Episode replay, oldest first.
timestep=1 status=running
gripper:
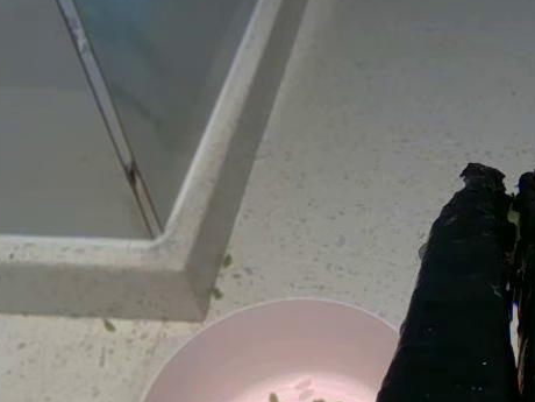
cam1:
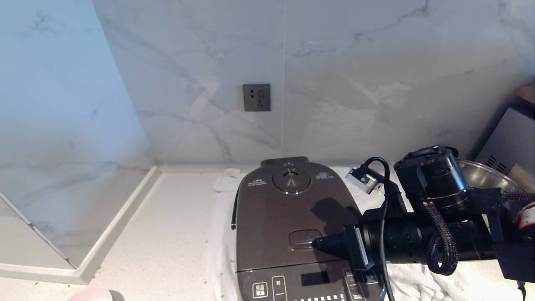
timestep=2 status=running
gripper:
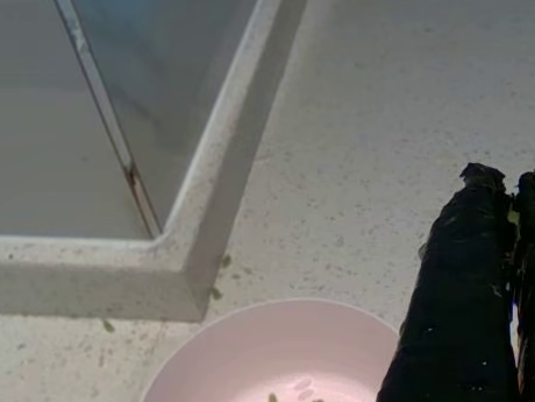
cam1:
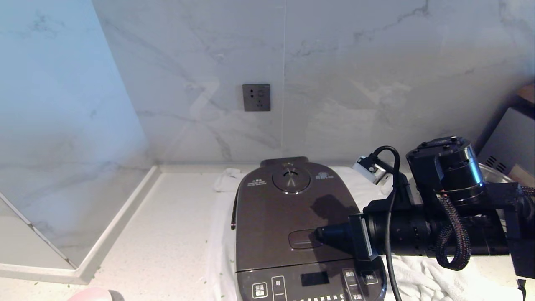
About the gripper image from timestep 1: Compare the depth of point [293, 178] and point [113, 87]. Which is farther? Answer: point [293, 178]
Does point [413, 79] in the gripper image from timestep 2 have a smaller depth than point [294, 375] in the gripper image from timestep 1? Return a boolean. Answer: false
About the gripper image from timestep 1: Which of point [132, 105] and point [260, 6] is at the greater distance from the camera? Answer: point [260, 6]
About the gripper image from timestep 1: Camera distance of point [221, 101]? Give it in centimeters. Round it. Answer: 45 cm
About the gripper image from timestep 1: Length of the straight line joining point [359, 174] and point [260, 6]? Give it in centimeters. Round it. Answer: 15 cm
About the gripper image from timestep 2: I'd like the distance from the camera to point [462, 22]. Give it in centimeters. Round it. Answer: 56 cm
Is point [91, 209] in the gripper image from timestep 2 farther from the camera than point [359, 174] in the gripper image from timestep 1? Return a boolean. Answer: false
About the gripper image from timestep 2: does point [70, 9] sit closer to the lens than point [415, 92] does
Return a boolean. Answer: true
